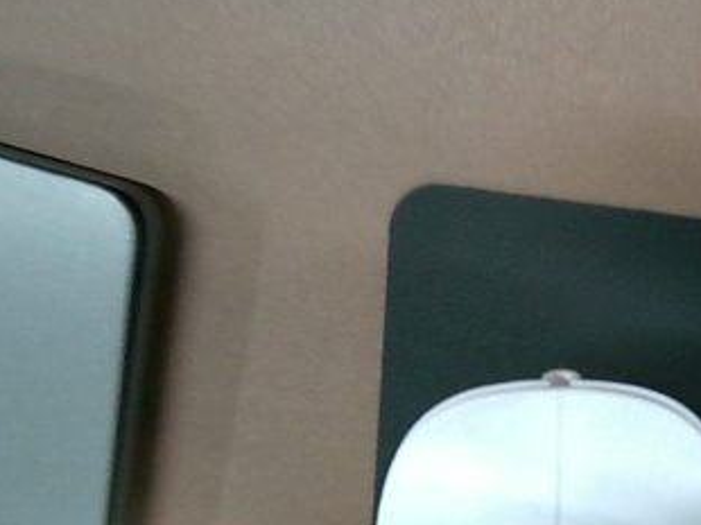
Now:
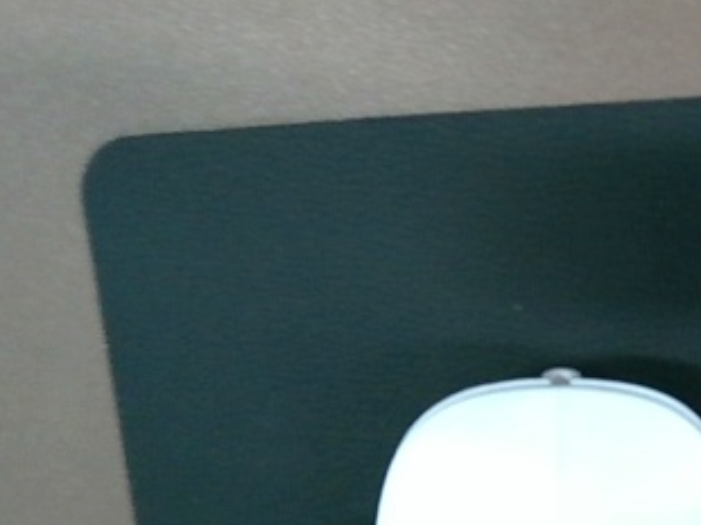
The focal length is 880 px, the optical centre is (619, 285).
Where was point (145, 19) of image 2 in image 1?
[479, 95]
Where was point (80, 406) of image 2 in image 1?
[350, 396]
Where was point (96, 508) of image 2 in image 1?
[345, 480]
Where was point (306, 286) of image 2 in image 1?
[565, 343]
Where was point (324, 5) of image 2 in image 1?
[634, 116]
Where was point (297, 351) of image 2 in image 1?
hidden
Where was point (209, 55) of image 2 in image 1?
[526, 136]
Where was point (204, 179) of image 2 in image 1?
[499, 238]
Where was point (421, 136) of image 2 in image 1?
[692, 243]
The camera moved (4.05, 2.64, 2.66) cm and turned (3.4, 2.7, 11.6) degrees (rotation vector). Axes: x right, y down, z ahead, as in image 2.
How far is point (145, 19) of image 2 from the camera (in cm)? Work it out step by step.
Same point in image 1: (479, 95)
Lens distortion: small
Without the rotation = (479, 95) rotated by (-3.4, -2.7, -11.6) degrees = (408, 183)
Shift in x = 408 − 145 = 263 px
Pixels from centre = 408 − 619 = -211 px
Depth = (focal length × move right − pixels from centre × move ahead) ÷ shift = (880 × 4.05 − (-211) × 2.66) ÷ 263 = (3564 − (-561.26)) ÷ 263 = 4125.26 ÷ 263 = 15.7 cm
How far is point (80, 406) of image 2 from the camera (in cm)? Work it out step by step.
Same point in image 1: (350, 396)
Lens distortion: small
Without the rotation = (350, 396) rotated by (-3.4, -2.7, -11.6) degrees = (335, 509)
Shift in x = 335 − 80 = 255 px
Pixels from centre = 335 − 619 = -284 px
Depth = (focal length × move right − pixels from centre × move ahead) ÷ shift = (880 × 4.05 − (-284) × 2.66) ÷ 255 = (3564 − (-755.44)) ÷ 255 = 4319.44 ÷ 255 = 16.9 cm
